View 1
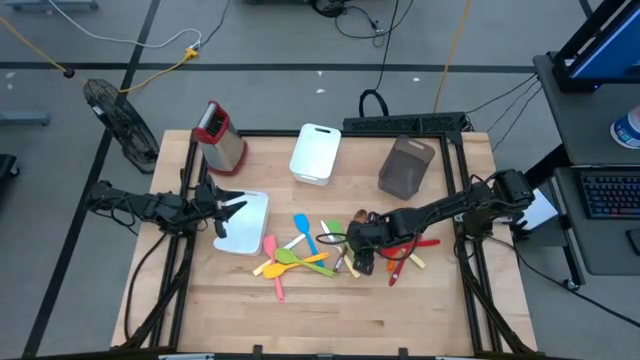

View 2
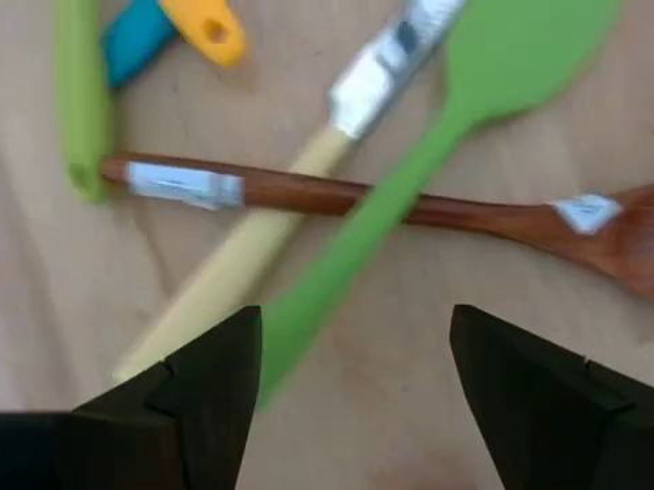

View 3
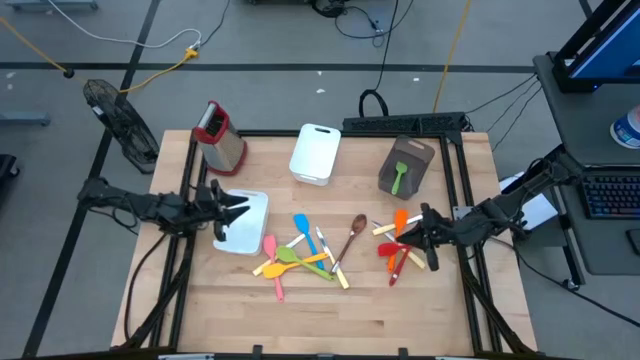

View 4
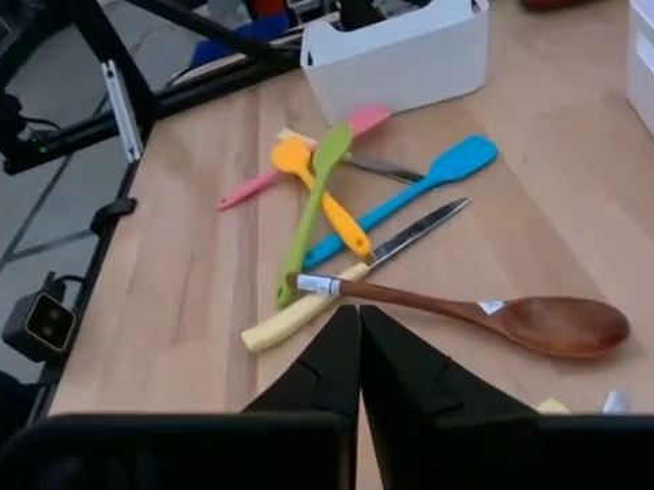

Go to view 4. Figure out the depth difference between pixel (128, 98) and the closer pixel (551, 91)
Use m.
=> 0.222
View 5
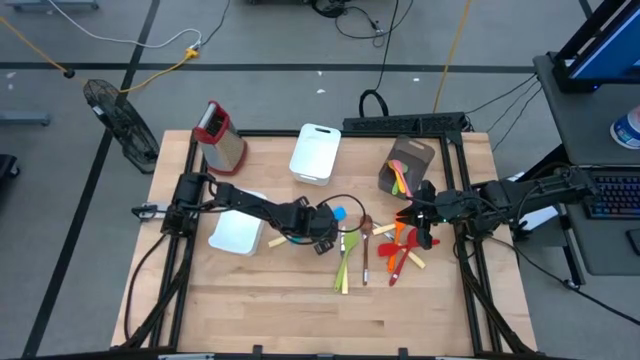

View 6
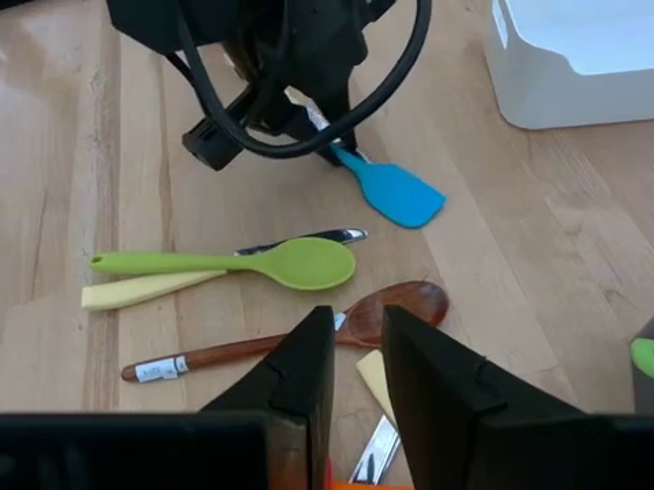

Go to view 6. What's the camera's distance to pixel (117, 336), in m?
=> 0.321
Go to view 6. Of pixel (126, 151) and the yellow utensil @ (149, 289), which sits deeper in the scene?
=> pixel (126, 151)
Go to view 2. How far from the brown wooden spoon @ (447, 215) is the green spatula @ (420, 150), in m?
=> 0.021
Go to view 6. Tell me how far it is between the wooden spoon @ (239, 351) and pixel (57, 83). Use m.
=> 0.403
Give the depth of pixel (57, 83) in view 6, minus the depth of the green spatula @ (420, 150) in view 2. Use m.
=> 0.352
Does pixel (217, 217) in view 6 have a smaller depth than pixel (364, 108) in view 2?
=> no
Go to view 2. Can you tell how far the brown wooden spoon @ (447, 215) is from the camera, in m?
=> 0.134
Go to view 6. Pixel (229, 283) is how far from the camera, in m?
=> 0.332
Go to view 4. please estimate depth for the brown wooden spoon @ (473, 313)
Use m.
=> 0.286
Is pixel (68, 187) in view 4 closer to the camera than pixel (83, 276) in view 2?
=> no
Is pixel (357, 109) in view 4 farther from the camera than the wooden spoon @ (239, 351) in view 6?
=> yes
